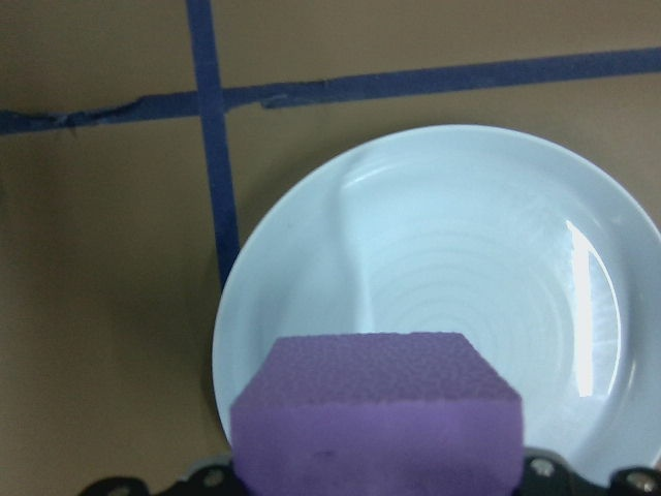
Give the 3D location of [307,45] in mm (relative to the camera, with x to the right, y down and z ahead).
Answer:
(-11, -84, 199)

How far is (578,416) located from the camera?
214 millimetres

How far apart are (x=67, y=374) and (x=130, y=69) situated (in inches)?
5.44

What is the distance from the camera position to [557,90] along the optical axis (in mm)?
200

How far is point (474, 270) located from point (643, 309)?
75 mm

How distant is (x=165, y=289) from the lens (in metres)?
0.212

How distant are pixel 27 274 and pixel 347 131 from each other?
15.5 cm

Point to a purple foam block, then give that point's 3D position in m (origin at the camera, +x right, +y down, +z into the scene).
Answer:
(377,414), at (0.009, 0.036, 0.103)

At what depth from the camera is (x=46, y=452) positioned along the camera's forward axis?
8.73 inches

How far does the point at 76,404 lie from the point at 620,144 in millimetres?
267

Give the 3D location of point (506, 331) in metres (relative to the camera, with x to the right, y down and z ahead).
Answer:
(0.076, 0.037, 0.210)

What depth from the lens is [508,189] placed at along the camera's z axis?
0.201 m

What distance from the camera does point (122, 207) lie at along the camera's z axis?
0.207 m

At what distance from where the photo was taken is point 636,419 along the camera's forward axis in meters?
0.210

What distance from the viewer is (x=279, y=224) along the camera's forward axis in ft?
0.653
